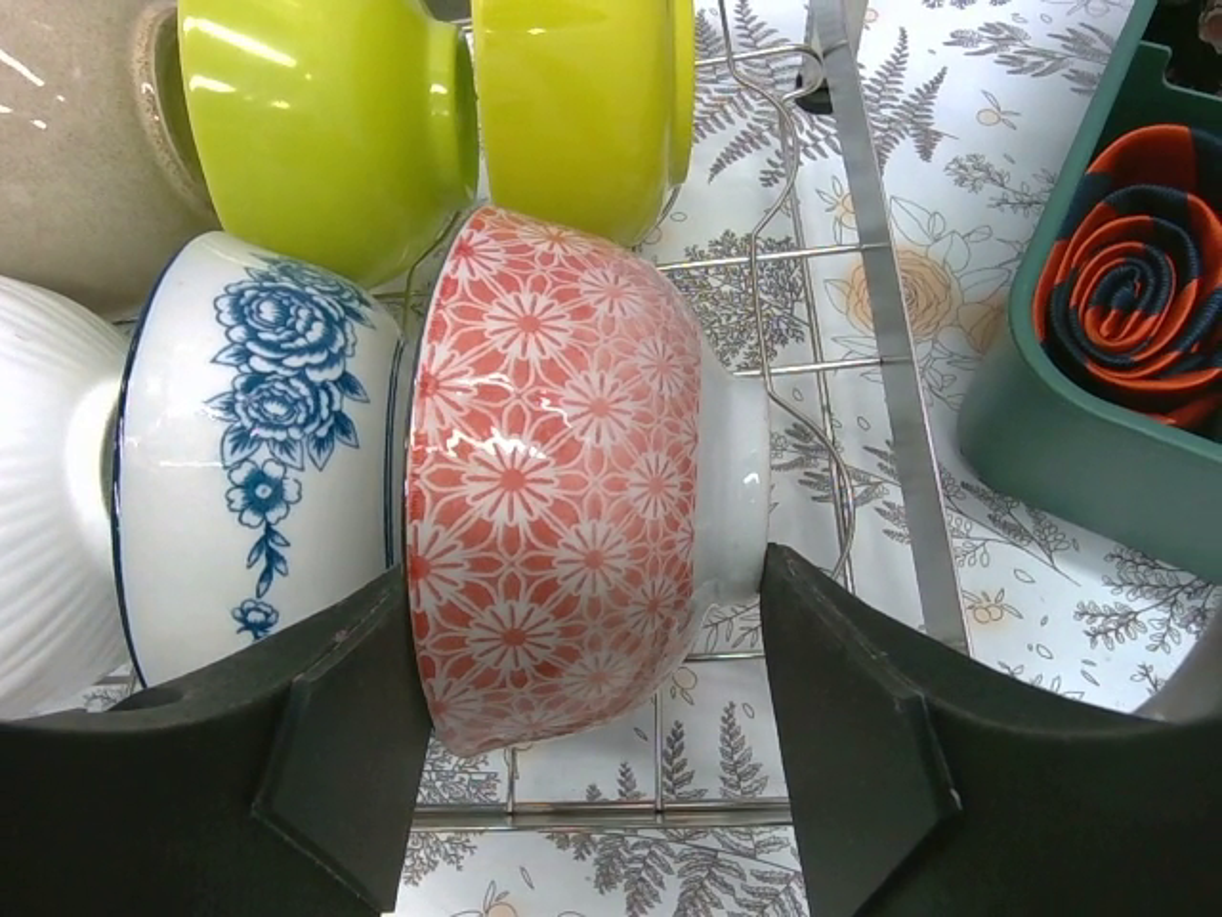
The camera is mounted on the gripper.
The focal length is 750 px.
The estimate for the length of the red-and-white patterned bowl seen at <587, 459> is 9.3 cm.
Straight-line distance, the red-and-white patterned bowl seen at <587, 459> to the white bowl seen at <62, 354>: 13.5 cm.
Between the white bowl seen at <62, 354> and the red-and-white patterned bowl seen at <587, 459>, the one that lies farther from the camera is the white bowl.
